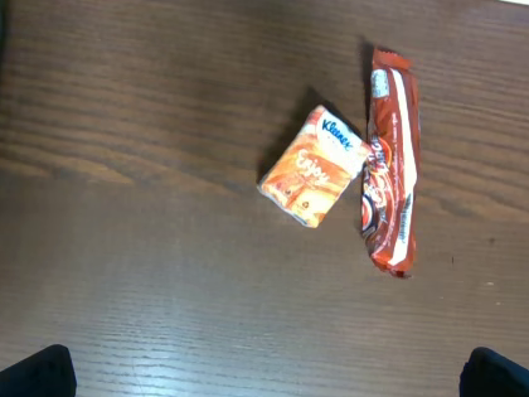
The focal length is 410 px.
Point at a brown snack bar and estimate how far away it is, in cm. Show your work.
Location: (392, 164)
Opposite edges: (386, 269), (396, 54)
Span in pixels = √((396 − 386)² + (269 − 54)²) = 215 px
Physical span ≈ 16.6 cm
Depth = focal length × physical span / span in pixels = 410 × 16.6 / 215 = 31.7 cm
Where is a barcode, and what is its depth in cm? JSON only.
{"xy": [408, 201], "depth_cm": 30.3}
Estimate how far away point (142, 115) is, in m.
0.30
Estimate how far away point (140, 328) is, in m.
0.30
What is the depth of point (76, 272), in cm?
29.6
